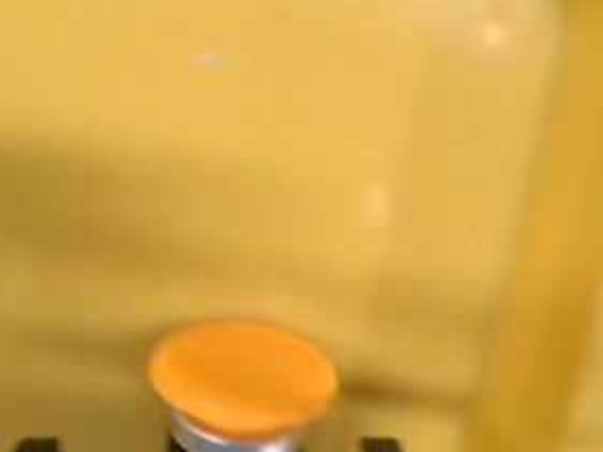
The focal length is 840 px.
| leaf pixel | leaf not visible |
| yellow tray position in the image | 586,191 |
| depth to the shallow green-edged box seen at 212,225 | not in this picture |
